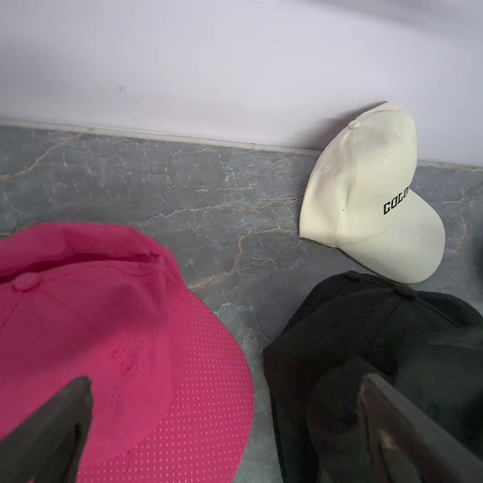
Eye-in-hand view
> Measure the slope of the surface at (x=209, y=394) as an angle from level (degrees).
9
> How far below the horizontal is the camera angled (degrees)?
58
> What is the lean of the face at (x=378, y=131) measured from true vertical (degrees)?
58
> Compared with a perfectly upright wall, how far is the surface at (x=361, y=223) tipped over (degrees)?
44
